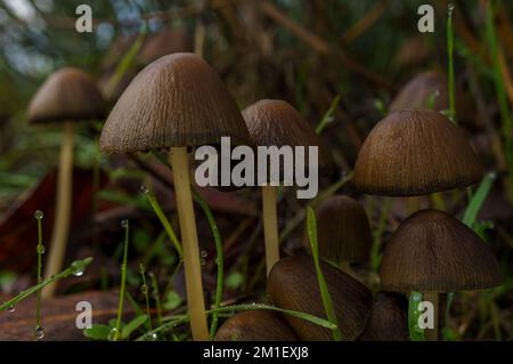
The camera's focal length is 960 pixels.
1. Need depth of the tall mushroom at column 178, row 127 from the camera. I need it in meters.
0.223 m
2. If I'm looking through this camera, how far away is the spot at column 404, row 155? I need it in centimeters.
23.8 cm
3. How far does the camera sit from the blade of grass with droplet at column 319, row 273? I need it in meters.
0.230 m
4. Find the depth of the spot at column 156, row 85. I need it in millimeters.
229 mm
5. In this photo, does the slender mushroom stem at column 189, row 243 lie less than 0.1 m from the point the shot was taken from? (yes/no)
no
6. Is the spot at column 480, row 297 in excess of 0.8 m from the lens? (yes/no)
no
